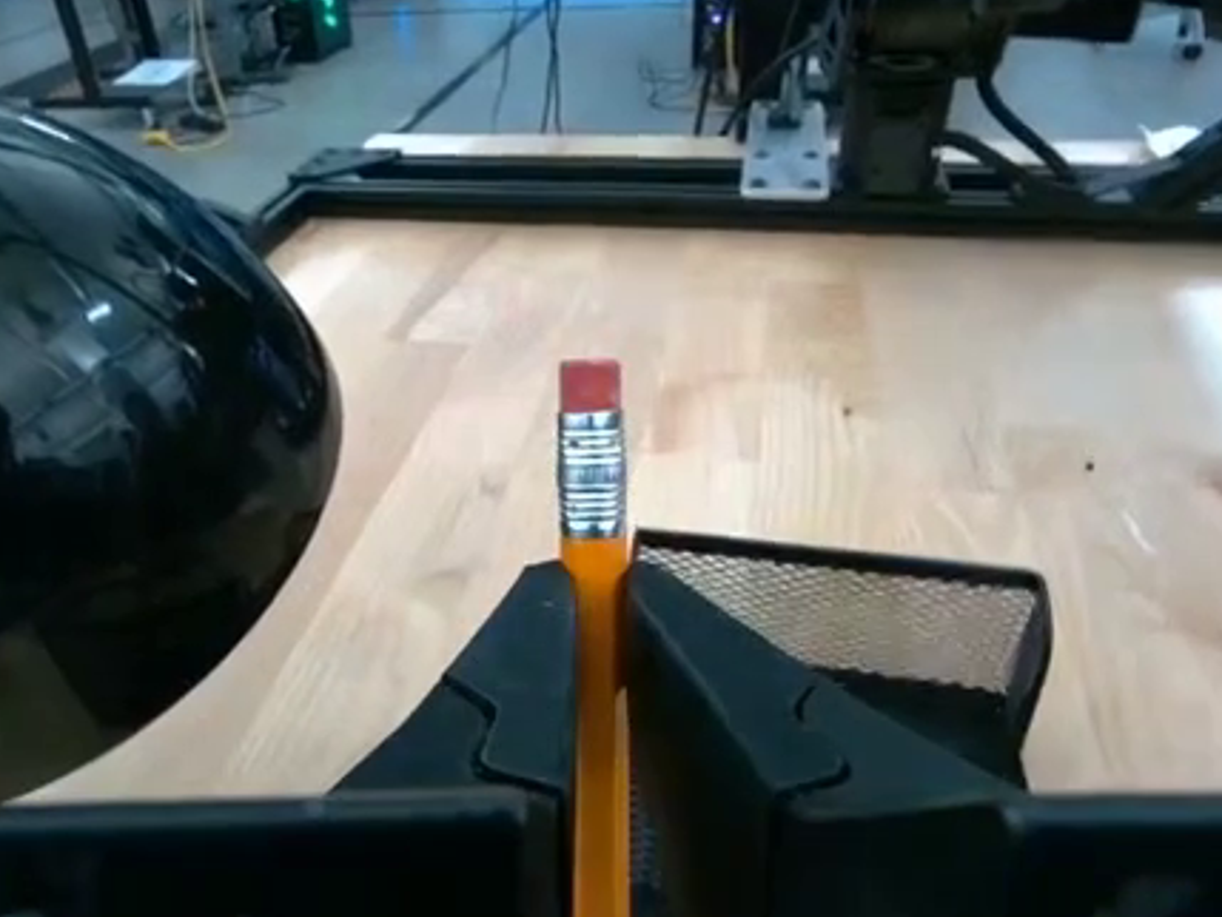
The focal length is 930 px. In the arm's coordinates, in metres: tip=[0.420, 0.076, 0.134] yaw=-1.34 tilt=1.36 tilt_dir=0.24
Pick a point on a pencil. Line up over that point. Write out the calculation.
Pencil: pixel (588, 585)
Going straight down, the gripper lands at: (593, 594)
Error right in the picture ~ -0.001 m
Error up in the picture ~ -0.005 m
Picture right, in the arm's axes = (cos(yaw), sin(yaw)) = (cos(-1.34), sin(-1.34)) = (0.229, -0.973)
Picture up, in the arm's axes = (-sin(yaw), cos(yaw)) = (0.973, 0.229)
Move = error right * picture right + error up * picture up = -0.001 * (0.229, -0.973) + (-0.005) * (0.973, 0.229) = (-0.005, 0.000) m
Goal = tip + move = (0.420, 0.076) + (-0.005, 0.000) = (0.415, 0.076) m
Distance to move = sqrt((-0.005)**2 + 0.000**2) = 0.005 m
Lined up to begin with (within 0.02 m)? 0.005 < 0.02, so yes
